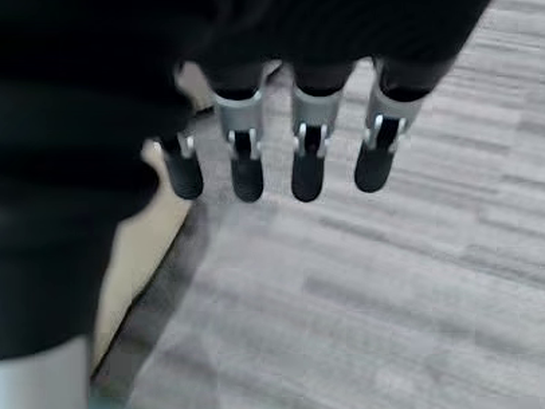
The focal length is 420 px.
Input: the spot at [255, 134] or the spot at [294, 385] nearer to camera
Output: The spot at [255, 134]
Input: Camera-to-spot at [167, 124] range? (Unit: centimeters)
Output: 6.5cm
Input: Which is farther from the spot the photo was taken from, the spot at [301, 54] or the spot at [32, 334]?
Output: The spot at [301, 54]
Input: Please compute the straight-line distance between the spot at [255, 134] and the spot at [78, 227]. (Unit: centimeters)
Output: 10.9cm
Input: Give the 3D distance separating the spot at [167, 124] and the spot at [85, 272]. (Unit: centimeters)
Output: 2.6cm
